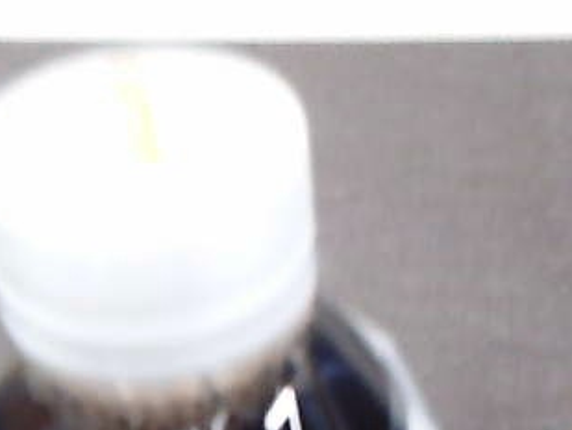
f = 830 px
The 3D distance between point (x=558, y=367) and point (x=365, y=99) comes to 9.4 inches.
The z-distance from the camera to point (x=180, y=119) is 3.1 inches.
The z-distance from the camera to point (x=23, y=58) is 23.0 inches.
